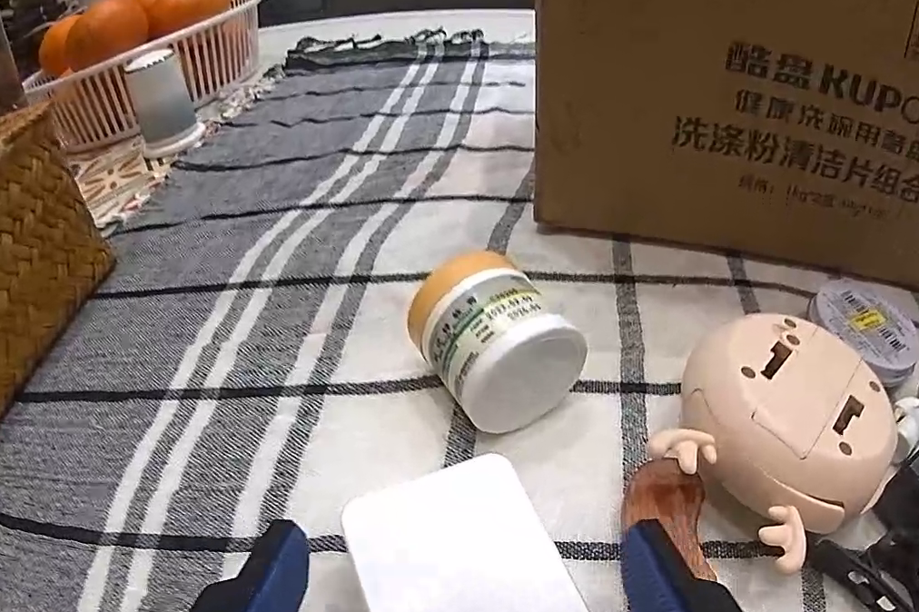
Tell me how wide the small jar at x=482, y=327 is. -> 3.5 cm.
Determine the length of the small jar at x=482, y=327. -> 5.2 cm.
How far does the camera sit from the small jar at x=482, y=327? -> 14.4 cm.
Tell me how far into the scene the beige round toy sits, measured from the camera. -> 12.3 cm.
